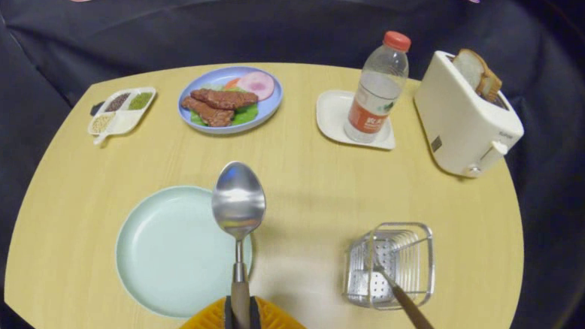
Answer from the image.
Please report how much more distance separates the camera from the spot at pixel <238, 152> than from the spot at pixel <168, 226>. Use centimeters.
9.0 cm

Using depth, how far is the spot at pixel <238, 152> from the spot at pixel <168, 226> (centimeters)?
17.9 cm

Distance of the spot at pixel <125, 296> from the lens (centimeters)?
24.1 cm

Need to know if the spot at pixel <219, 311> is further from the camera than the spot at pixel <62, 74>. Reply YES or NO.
NO

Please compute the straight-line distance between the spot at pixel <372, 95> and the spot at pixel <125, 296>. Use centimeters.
48.6 cm

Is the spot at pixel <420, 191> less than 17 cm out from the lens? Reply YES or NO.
NO

